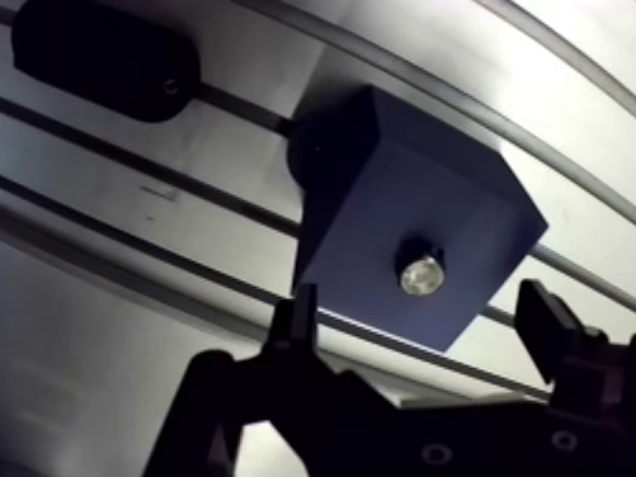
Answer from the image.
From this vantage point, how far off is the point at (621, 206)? 24.8 cm
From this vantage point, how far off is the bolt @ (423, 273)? 17.7 cm
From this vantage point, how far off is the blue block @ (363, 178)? 16.5 cm
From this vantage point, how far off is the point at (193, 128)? 23.0 cm
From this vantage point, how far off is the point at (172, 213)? 25.7 cm
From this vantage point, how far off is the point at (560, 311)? 14.0 cm
